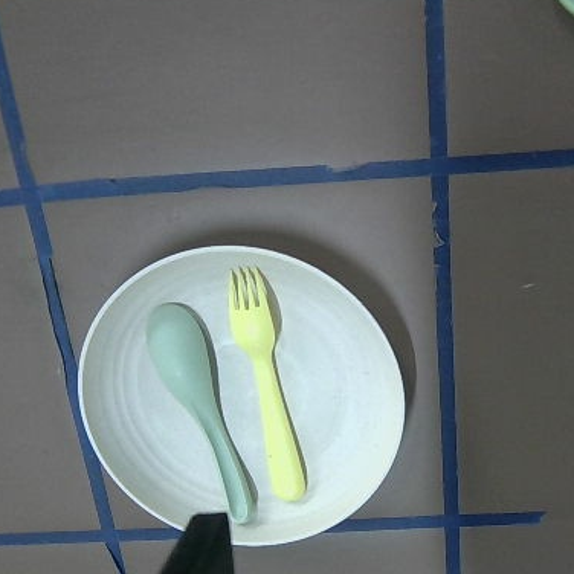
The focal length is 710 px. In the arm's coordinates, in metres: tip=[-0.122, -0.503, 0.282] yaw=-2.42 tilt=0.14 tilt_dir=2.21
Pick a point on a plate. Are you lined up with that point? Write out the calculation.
Plate: pixel (336, 359)
Where the gripper would land: (428, 257)
Offset right in the picture ≈ -0.058 m
Offset up in the picture ≈ -0.062 m
Picture right, in the arm's axes = (cos(yaw), sin(yaw)) = (cos(-2.42), sin(-2.42)) = (-0.751, -0.661)
Picture up, in the arm's axes = (-sin(yaw), cos(yaw)) = (0.661, -0.751)
Move = offset right × picture right + offset up × picture up = -0.058 × (-0.751, -0.661) + (-0.062) × (0.661, -0.751) = (0.003, 0.085) m
Target = tip + move = (-0.122, -0.503) + (0.003, 0.085) = (-0.119, -0.418) m
Distance to move = √(0.003² + 0.085²) = 0.085 m
Lined up (within 0.02 m)? 0.085 ≥ 0.02, so no
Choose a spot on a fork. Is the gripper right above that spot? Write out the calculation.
Fork: pixel (251, 318)
Where the gripper would land: (428, 257)
Offset right in the picture ≈ -0.105 m
Offset up in the picture ≈ -0.032 m
Picture right, in the arm's axes = (cos(yaw), sin(yaw)) = (cos(-2.42), sin(-2.42)) = (-0.751, -0.661)
Picture up, in the arm's axes = (-sin(yaw), cos(yaw)) = (0.661, -0.751)
Move = offset right × picture right + offset up × picture up = -0.105 × (-0.751, -0.661) + (-0.032) × (0.661, -0.751) = (0.058, 0.093) m
Target = tip + move = (-0.122, -0.503) + (0.058, 0.093) = (-0.064, -0.410) m
Distance to move = √(0.058² + 0.093²) = 0.110 m
Lined up (within 0.02 m)? 0.110 ≥ 0.02, so no
